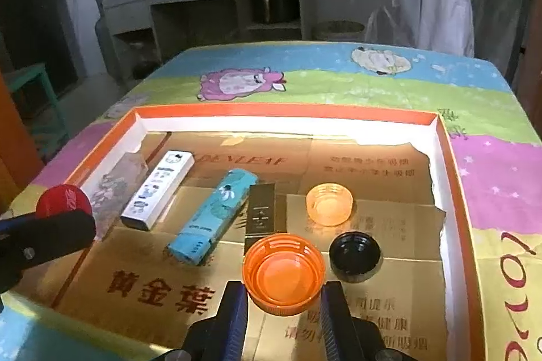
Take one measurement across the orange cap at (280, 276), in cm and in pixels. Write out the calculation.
Physical span ≈ 3.1 cm
Edges: (264, 310), (300, 237)
Span in the image = sqrt((300 - 264)^2 + (310 - 237)^2) = 81 px
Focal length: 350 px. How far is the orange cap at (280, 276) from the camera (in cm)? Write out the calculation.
Distance = focal length * physical span / span in the image = 350 * 3.1 / 81 = 13.4 cm
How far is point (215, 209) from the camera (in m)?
0.234
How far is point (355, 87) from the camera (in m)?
0.392
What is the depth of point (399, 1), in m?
1.739
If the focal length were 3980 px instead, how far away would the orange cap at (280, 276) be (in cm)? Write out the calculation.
Distance = focal length * physical span / span in the image = 3980 * 3.1 / 81 = 152.3 cm
